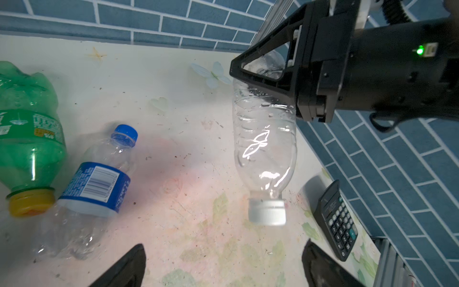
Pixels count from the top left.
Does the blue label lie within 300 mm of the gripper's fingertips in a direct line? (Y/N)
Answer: Y
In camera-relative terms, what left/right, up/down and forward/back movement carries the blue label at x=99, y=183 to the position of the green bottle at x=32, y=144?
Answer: left: 58 mm, up: 40 mm, back: 13 mm
